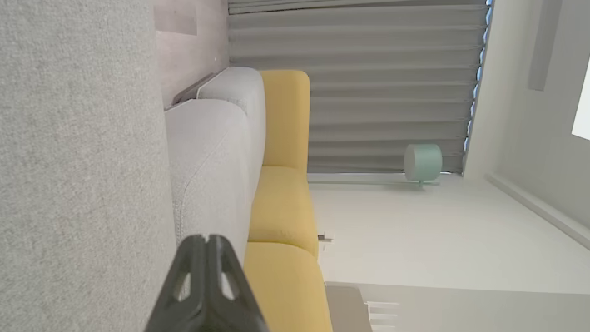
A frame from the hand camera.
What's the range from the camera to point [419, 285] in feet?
6.8
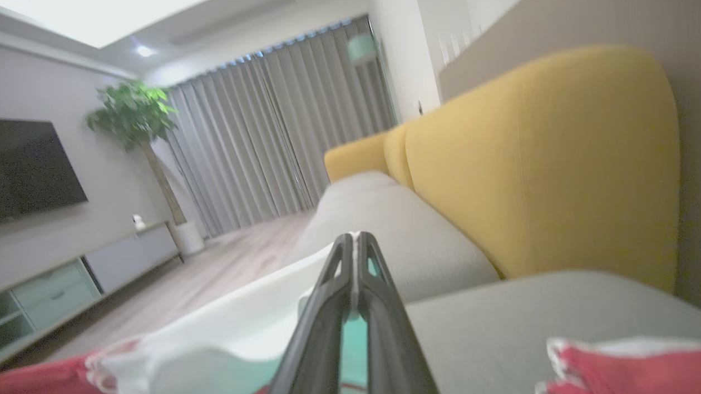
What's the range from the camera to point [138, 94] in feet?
9.4
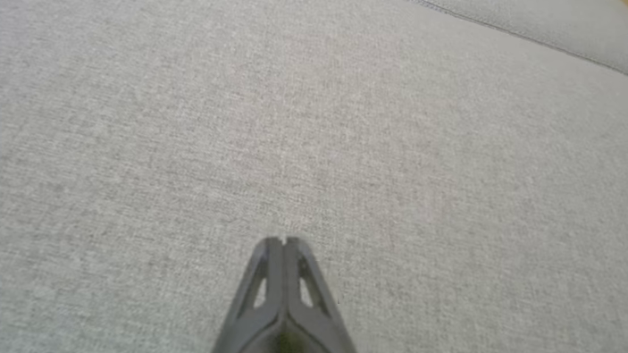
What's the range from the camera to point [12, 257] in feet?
0.4
